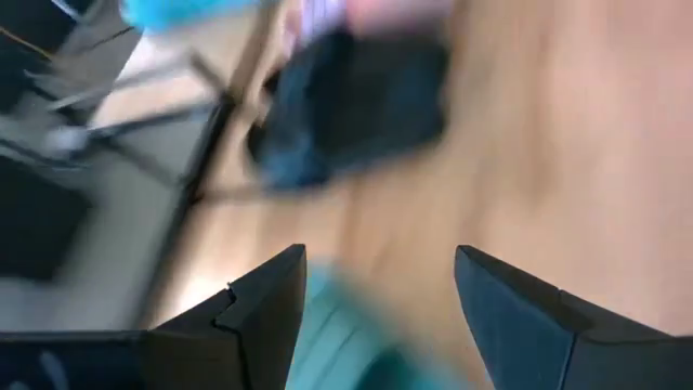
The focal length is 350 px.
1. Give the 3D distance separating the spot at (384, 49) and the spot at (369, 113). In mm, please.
About 88 mm.
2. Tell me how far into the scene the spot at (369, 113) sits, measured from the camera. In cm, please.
I'd estimate 36.7 cm.
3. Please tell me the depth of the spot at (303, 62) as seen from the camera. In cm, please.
Around 40.7 cm.
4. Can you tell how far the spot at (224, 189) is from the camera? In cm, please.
Around 46.9 cm.
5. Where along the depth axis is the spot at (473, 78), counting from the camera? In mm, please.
Around 365 mm.
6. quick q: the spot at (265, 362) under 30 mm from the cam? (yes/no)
no
